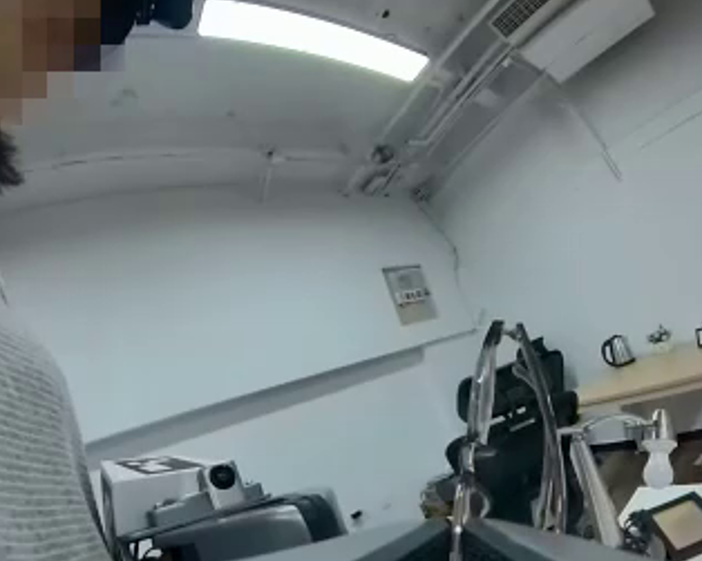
**which one closer to camera, point (x=577, y=215) or point (x=504, y=99)?**
Point (x=577, y=215).

**Depth estimate for point (x=211, y=244), please. Write numbers in words.**
Two hundred forty-four centimetres.

**Between point (x=537, y=452) and point (x=314, y=182), what's closest to the camera?**
Point (x=537, y=452).

